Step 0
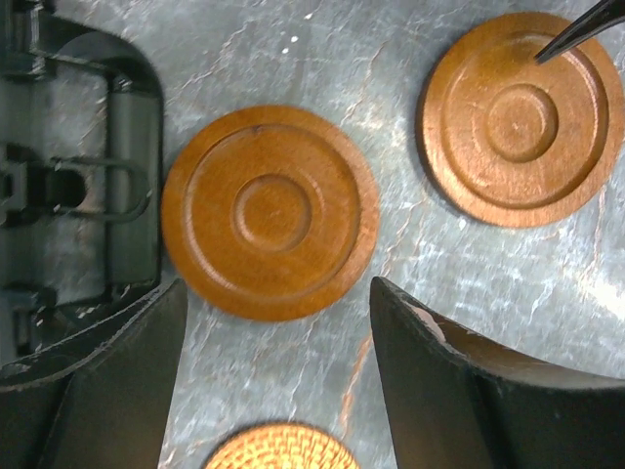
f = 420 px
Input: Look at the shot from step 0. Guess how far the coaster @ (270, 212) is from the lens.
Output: 8.5 in
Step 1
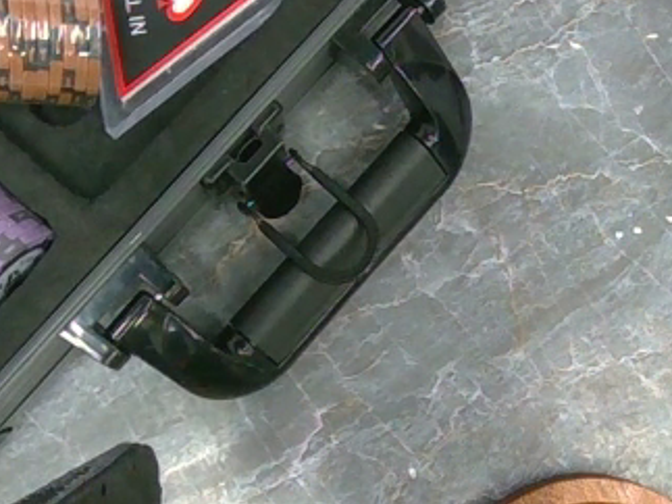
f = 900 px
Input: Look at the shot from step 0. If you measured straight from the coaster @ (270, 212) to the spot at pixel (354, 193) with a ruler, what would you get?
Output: 1.7 in
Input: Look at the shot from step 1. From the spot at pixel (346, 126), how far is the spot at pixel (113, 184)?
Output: 3.6 in
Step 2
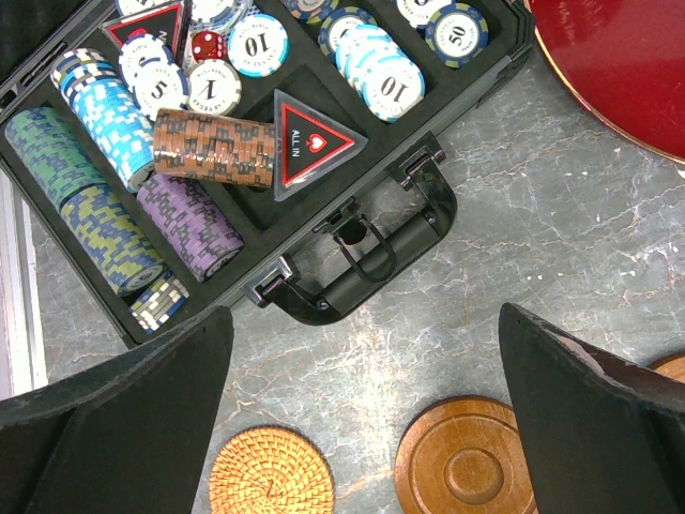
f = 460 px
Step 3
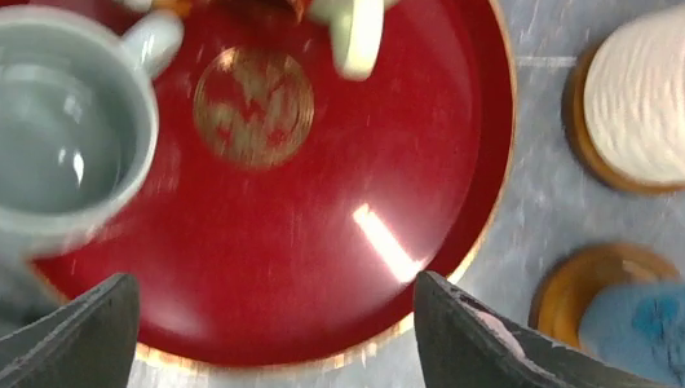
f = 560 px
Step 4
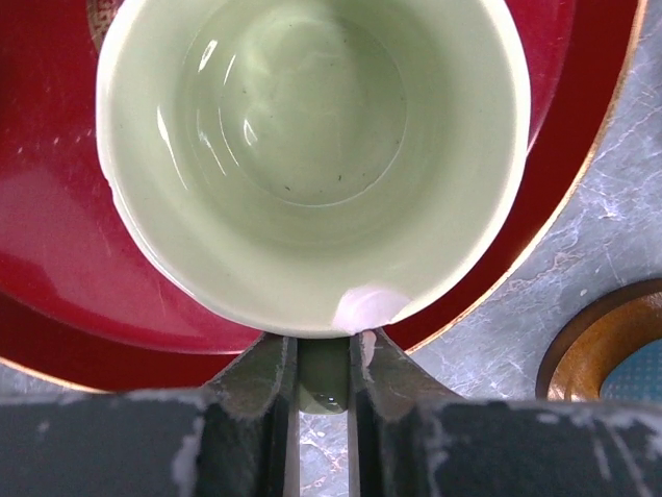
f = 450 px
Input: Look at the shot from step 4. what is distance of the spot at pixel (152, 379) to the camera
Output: 7.6 in
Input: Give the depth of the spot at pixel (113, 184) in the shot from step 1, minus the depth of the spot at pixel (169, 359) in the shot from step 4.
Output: 2.9 in
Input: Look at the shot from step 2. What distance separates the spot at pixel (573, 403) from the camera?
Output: 3.6 in
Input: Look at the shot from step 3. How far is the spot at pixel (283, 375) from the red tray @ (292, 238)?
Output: 3.2 in
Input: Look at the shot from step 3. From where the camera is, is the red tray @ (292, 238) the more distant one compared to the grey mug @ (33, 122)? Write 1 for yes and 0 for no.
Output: 1
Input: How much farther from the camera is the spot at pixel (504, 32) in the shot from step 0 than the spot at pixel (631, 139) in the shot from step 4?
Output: 1.3 in
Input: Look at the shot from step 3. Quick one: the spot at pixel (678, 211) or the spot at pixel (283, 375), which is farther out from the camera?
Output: the spot at pixel (678, 211)
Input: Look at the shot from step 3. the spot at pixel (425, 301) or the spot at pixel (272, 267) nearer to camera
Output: the spot at pixel (425, 301)
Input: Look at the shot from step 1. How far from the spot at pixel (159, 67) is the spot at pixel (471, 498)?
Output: 7.0 in
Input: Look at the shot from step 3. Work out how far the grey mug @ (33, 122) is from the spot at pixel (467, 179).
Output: 9.7 in
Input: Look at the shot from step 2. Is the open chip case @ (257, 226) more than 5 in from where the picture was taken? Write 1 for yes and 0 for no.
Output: 1
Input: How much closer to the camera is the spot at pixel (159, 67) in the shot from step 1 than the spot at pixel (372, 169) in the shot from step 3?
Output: 2.3 in
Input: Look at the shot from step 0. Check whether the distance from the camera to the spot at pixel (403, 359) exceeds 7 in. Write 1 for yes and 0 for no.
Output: 0
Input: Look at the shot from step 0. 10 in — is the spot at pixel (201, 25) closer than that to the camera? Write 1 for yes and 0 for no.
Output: 1
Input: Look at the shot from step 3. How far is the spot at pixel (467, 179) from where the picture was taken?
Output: 13.9 in
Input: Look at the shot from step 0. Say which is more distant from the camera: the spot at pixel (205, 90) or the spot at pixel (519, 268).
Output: the spot at pixel (519, 268)
